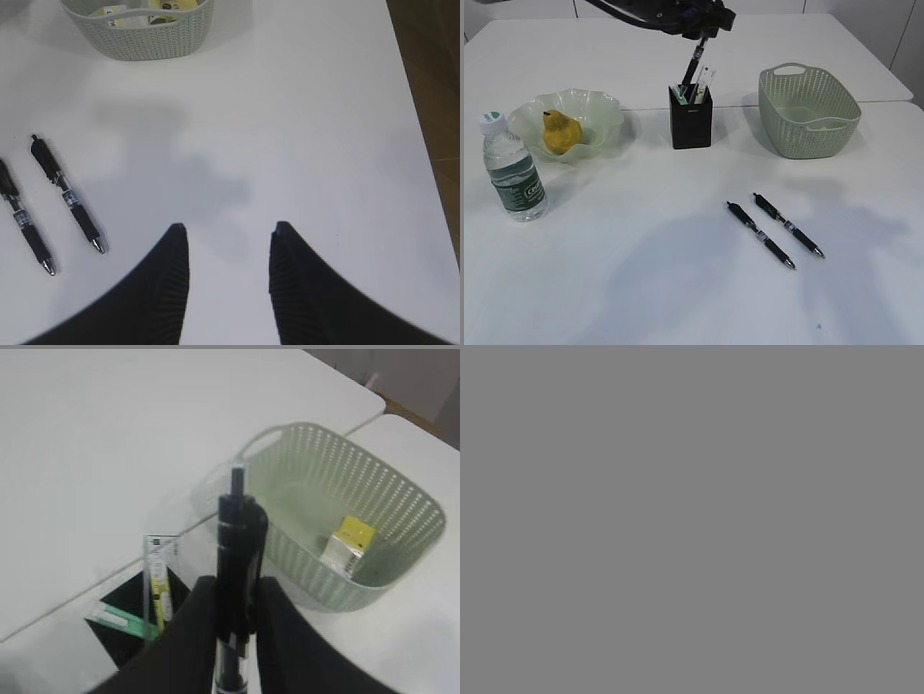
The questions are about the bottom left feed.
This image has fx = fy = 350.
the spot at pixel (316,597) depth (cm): 37.7
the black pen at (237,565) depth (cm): 10.8
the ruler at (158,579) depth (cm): 29.6
